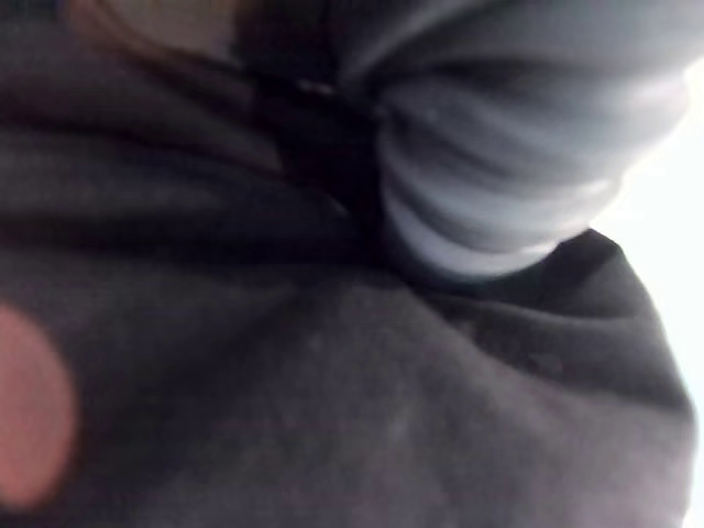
### Report the depth value at the spot at (x=557, y=175). Use millimetres. Answer in a sentence.
Judging by eye, the spot at (x=557, y=175) is 75 millimetres from the camera.

### Tell me how far into the scene the spot at (x=268, y=353) sits, measured from the camera. Use millimetres. Answer in a sentence.
In this image, the depth of the spot at (x=268, y=353) is roughly 88 millimetres.

### In this image, is the spot at (x=597, y=463) over 40 millimetres away from the camera? Answer yes or no.
yes

### Give me the range from the camera to the spot at (x=36, y=305). Use millimetres. Answer in a sentence.
The spot at (x=36, y=305) has a depth from the camera of 67 millimetres.

### depth from camera for the spot at (x=469, y=216)
Use millimetres. Answer in a sentence.
The camera sees the spot at (x=469, y=216) at a depth of 86 millimetres.

### In this picture, how far from the camera is the spot at (x=168, y=417) in millimetres? Answer in a sentence.
The camera sees the spot at (x=168, y=417) at a depth of 82 millimetres.

